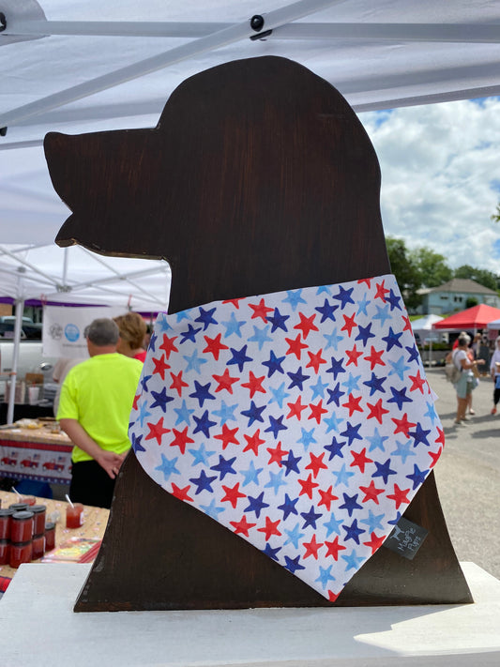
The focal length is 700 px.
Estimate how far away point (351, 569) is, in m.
1.430
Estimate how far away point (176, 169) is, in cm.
146.9
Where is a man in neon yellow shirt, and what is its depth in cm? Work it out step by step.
Location: (98, 414)
Endpoints: (91, 504), (106, 318)
Size in pixels = √((106 - 91)² + (504 - 318)²) = 187 px
Physical size ≈ 92.0 cm
Depth = focal length · physical size / size in pixels = 700 · 92.0 / 187 = 344.4 cm
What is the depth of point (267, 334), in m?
1.462
